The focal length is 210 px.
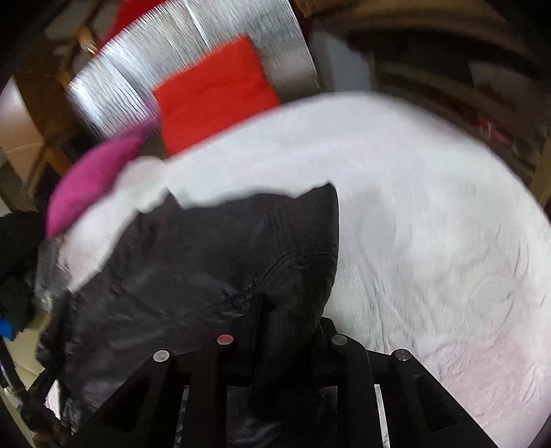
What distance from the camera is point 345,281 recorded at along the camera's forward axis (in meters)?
0.158

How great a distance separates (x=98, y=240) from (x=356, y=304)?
62.9cm

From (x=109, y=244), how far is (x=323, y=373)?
55.0 cm

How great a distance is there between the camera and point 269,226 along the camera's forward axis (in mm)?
157

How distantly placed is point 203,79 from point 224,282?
686 millimetres

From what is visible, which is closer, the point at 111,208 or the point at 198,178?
the point at 198,178

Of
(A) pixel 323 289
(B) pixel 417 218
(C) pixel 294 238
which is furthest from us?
(B) pixel 417 218

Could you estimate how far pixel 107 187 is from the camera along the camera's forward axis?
0.419m

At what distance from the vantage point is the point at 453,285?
0.120 m

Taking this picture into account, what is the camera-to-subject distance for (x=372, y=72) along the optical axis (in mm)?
586

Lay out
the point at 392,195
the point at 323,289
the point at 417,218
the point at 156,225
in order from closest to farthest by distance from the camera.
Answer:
the point at 323,289
the point at 417,218
the point at 392,195
the point at 156,225

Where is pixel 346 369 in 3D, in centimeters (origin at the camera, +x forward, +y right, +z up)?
(6.1, 2.3, -4.4)

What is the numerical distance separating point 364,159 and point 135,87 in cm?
89.6

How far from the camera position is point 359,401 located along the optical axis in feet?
0.152

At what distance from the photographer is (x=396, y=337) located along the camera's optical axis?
0.392 ft

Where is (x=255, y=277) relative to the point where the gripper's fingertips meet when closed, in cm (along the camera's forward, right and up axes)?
(1.2, -1.7, 1.3)

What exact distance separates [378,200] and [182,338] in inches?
8.61

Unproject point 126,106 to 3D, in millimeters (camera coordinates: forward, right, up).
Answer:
(567, -633, 566)

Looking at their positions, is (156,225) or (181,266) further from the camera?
(156,225)

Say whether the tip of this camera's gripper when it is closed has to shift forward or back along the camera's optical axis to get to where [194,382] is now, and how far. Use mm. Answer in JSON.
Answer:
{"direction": "back", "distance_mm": 75}

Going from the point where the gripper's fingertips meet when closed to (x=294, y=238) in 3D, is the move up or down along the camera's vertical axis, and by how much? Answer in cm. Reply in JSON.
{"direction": "up", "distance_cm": 3.9}

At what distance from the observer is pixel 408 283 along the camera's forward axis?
137 mm

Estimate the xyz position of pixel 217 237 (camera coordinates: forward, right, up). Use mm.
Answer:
(195, -58, 4)

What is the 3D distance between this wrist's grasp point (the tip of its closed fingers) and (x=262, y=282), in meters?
0.017

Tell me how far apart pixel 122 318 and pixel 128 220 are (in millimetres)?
232

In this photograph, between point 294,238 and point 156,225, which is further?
point 156,225

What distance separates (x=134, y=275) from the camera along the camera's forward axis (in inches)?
8.90
